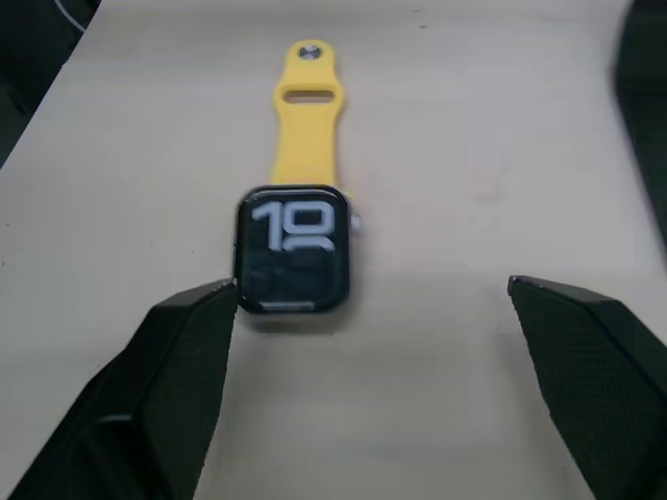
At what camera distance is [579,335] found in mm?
74

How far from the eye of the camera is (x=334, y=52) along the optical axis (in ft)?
0.604

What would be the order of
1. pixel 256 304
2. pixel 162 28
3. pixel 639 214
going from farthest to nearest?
1. pixel 162 28
2. pixel 639 214
3. pixel 256 304

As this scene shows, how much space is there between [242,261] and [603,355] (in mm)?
82

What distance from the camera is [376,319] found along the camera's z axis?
0.116 m

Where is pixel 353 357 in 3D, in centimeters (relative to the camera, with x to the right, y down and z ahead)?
(0.6, 2.9, 11.0)

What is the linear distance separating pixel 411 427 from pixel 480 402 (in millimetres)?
19

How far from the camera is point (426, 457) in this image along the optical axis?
9.7 centimetres

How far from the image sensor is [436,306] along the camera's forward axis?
11.8cm

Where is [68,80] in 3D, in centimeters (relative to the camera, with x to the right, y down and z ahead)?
(-11.6, -7.4, 17.8)

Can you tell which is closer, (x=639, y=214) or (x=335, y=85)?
(x=639, y=214)

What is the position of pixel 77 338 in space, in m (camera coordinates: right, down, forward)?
(-0.072, 0.025, 0.115)

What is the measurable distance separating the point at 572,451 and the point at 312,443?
0.184 ft

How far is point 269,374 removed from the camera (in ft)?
0.356

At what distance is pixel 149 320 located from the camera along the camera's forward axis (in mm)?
71

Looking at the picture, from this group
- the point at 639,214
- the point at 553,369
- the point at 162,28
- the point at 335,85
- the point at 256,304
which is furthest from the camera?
the point at 162,28

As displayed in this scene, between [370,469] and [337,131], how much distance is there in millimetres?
114

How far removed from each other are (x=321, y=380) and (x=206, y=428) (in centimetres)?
3.5

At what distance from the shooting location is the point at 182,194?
0.467ft

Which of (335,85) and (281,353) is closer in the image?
(281,353)

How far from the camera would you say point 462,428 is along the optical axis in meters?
0.100

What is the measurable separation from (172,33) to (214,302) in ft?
0.555

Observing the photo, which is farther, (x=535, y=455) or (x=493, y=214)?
(x=493, y=214)
